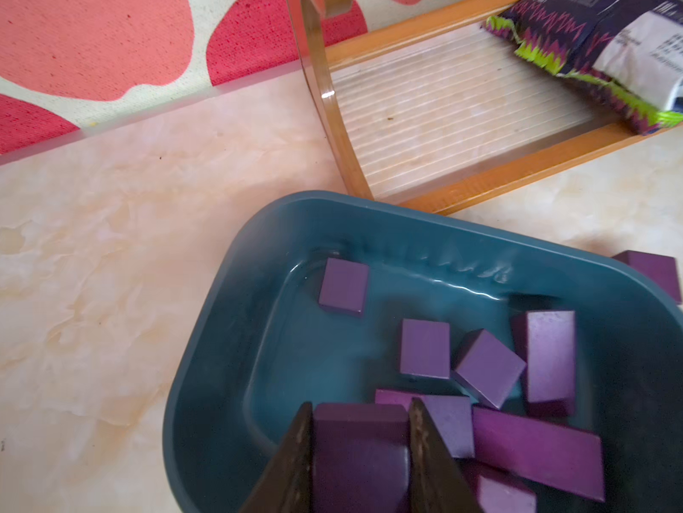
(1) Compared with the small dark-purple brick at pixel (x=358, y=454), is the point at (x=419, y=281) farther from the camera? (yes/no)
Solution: Yes
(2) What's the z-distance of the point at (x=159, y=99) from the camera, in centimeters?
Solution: It's roughly 32.2 centimeters from the lens.
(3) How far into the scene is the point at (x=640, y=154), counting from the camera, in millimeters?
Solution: About 223 millimeters from the camera.
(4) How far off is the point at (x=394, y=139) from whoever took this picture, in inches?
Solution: I'd estimate 10.0 inches.
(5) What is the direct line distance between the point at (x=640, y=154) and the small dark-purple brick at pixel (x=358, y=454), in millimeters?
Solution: approx 310 millimeters
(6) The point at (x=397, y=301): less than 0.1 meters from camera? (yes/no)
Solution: No
